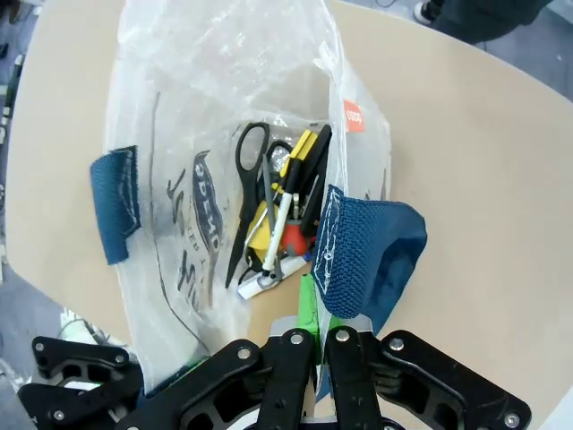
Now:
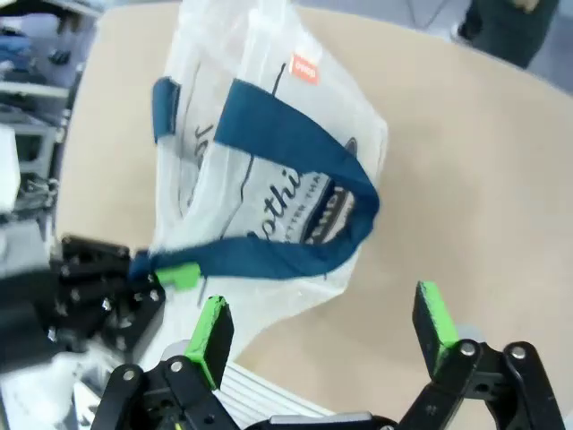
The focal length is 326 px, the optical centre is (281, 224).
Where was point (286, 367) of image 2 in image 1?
hidden
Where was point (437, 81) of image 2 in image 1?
[440, 81]
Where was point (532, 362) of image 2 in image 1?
on the gripper
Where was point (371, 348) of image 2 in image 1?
hidden
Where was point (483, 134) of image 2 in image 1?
[489, 142]
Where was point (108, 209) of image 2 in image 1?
[57, 234]
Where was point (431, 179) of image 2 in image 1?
[436, 193]
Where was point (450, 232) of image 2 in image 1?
[455, 248]
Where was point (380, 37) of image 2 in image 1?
[373, 26]
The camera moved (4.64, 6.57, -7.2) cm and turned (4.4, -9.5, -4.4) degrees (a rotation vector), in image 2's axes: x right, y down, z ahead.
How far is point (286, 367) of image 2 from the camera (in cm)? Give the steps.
In image 1: hidden, so can't triangulate
Estimated depth ≈ 50.1 cm
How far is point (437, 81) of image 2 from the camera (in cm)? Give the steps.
In image 1: (440, 81)
Lens distortion: too large to triangulate
Estimated depth ≈ 39.0 cm
